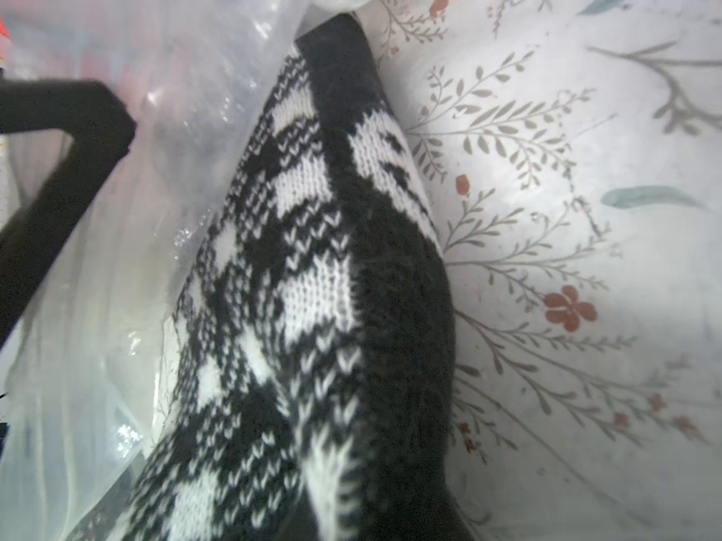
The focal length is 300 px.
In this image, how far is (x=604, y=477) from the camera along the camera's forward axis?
0.086m

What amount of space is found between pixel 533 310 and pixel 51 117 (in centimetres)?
15.3

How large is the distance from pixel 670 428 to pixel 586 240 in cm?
5.4

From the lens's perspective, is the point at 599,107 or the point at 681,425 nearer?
the point at 681,425

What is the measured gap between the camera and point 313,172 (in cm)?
10.0

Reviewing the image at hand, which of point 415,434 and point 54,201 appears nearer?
point 415,434

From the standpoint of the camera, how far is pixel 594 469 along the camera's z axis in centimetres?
8.8

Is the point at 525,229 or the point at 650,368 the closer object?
the point at 650,368

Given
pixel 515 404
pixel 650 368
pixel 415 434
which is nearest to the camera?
pixel 415 434

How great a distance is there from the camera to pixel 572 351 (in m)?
0.096

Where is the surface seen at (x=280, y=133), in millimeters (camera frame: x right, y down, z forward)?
(-32, -52, 123)

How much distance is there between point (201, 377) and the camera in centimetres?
14.3

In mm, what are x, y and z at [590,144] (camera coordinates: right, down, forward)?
(82, -42, 103)

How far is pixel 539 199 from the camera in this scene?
0.111 metres

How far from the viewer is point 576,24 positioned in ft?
0.372

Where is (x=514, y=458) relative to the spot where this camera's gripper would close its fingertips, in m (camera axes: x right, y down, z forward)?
(0.047, 0.010, 0.006)

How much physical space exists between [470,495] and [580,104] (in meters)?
0.139

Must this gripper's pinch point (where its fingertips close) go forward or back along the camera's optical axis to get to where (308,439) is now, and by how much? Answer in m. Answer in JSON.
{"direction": "back", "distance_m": 0.031}

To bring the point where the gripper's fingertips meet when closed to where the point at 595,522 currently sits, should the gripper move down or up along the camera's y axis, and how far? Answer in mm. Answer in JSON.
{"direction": "down", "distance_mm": 19}

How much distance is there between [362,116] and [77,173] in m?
0.089

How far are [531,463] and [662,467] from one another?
33mm

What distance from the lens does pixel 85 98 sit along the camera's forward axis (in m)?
0.085

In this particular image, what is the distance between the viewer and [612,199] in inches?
3.80

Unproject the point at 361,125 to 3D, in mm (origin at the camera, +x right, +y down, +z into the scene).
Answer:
(0, -48, 107)

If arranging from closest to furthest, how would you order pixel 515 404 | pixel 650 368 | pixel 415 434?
pixel 415 434 → pixel 650 368 → pixel 515 404

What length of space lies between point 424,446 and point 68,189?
11.5 centimetres

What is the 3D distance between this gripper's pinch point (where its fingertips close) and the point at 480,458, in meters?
0.043
